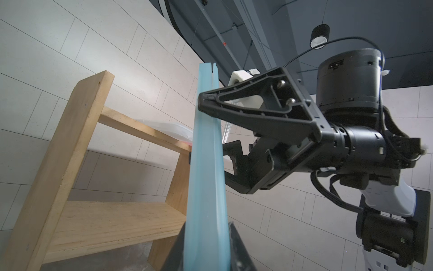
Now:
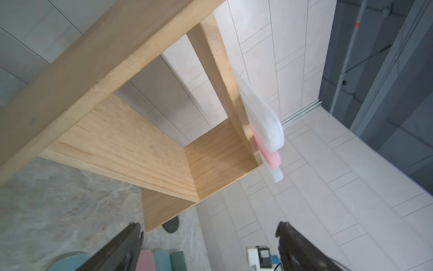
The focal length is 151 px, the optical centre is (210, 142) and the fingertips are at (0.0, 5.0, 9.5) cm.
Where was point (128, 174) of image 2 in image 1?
[121, 238]
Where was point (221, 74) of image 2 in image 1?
[136, 128]
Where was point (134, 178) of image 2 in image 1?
[128, 238]
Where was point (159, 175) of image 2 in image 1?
[150, 227]
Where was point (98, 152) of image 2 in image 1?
[88, 237]
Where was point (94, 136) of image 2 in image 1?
[79, 231]
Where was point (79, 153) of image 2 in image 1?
[73, 244]
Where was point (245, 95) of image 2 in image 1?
[157, 126]
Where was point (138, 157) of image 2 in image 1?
[124, 226]
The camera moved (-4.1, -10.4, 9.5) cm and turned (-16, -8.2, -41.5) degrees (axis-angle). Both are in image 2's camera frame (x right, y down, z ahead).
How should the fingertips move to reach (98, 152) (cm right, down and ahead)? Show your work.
In image 1: (88, 237)
Lens distortion: small, but non-square pixels can throw off triangulation
Depth ≈ 22.6 cm
Right of the camera ≈ -16.7 cm
Down from the camera ≈ 1.3 cm
From the fingertips = (right, down, depth) − fingertips = (-16.7, 1.3, 22.6) − (0.0, 5.0, 9.5) = (-16.7, -3.7, 13.1) cm
Between the fingers? no
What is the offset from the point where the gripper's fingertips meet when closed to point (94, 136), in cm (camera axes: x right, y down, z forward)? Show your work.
In image 1: (79, 231)
Lens distortion: small, but non-square pixels can throw off triangulation
Depth ≈ 23.4 cm
Right of the camera = (x − centre x) × depth ÷ focal length = (94 − 210) × 23.4 ÷ 151 = -18.0 cm
Down from the camera = (y − centre y) × depth ÷ focal length = (136 − 142) × 23.4 ÷ 151 = -0.9 cm
From the fingertips = (right, down, depth) − fingertips = (-18.0, -0.9, 23.4) − (0.0, 5.0, 9.5) = (-18.0, -5.9, 13.9) cm
Between the fingers? no
